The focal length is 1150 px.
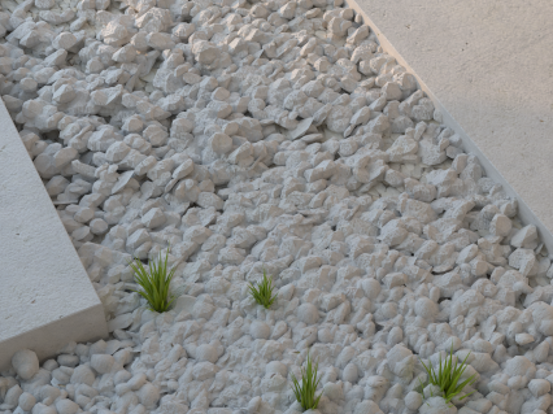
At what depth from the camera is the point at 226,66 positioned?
253cm

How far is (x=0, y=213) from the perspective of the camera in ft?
7.04

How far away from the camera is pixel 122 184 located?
227 centimetres

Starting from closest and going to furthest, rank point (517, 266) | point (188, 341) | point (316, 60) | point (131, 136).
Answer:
point (188, 341)
point (517, 266)
point (131, 136)
point (316, 60)

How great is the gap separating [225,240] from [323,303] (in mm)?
243

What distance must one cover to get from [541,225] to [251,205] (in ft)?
1.83

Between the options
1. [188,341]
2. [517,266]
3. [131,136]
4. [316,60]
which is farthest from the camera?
[316,60]

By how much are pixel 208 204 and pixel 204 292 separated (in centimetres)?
23

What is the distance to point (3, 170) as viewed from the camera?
2219 millimetres

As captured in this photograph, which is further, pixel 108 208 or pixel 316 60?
pixel 316 60

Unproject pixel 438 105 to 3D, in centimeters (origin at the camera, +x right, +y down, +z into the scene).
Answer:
(34, -21, 243)

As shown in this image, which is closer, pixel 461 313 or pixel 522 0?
pixel 461 313

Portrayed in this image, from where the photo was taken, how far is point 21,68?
2.49 m

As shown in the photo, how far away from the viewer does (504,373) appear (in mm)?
1988

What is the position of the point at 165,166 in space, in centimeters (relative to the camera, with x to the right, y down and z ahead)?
(-22, -8, 229)

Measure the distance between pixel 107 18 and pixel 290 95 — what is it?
1.59 ft

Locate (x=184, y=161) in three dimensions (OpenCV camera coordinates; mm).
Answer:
(-185, -91, 2307)

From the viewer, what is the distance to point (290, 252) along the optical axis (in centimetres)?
218

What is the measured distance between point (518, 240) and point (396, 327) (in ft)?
1.06

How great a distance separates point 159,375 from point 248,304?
0.22 metres

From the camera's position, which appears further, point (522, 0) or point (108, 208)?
point (522, 0)

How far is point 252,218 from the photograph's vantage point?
7.37 ft

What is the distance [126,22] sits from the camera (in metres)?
2.62
